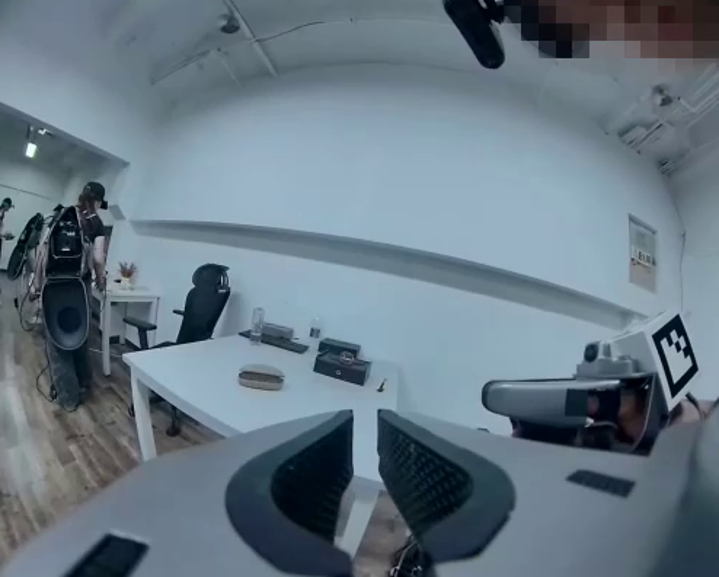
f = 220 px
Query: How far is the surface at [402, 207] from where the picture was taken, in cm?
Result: 128.9 centimeters.
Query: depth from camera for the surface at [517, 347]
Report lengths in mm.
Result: 1213 millimeters.
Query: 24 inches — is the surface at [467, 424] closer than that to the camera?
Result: No.
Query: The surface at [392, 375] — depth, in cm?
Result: 111.8 centimeters.
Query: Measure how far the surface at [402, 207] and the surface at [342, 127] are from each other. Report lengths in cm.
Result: 77.7 centimeters.
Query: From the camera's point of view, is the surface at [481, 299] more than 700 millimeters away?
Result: Yes.
